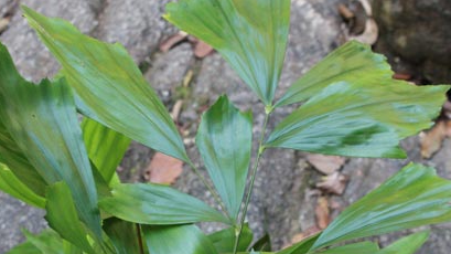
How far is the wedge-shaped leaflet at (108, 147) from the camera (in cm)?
86.3
